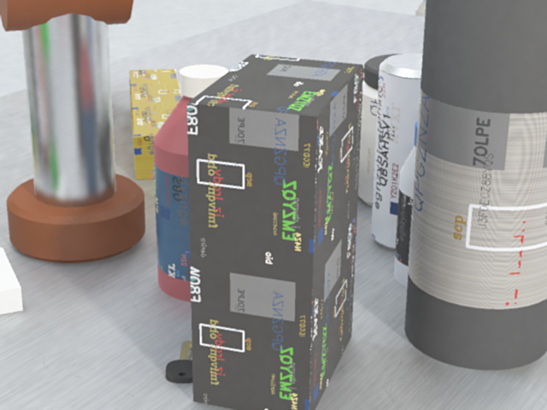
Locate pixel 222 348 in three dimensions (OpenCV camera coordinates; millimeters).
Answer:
(-27, 76, 570)

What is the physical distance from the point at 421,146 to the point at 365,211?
236 mm

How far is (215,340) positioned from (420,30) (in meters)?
0.91

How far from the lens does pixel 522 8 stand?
543mm

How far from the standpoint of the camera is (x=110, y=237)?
2.454ft

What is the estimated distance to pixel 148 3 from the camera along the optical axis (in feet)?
17.52

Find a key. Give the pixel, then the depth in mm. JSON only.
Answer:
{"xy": [180, 366], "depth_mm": 617}

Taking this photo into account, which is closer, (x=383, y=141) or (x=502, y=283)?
(x=502, y=283)

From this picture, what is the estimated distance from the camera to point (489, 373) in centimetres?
62.0

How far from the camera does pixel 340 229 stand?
1.926ft

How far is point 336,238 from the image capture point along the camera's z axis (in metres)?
0.58

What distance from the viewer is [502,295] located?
1.985 ft

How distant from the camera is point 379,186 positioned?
0.76 meters

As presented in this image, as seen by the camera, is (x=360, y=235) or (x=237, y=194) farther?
(x=360, y=235)

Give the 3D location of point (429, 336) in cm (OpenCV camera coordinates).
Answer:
(9.1, 7.7, 63.3)

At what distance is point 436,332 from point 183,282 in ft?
0.55

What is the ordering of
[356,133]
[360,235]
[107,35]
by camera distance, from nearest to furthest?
[356,133], [107,35], [360,235]

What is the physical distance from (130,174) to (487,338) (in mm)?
393
